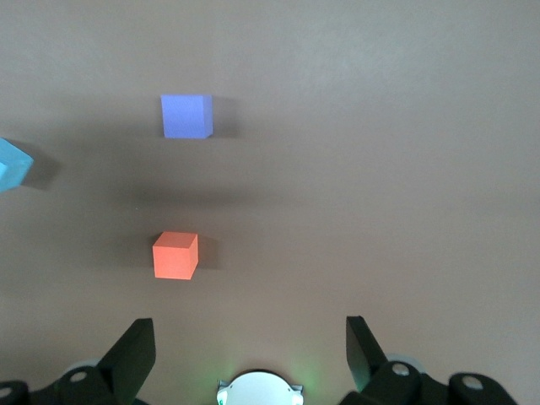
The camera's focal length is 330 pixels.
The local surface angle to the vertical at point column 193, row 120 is 89 degrees.
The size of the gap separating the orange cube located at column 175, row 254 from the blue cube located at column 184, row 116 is 7.0 inches.
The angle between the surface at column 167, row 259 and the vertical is 88 degrees.
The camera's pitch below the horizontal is 70 degrees.
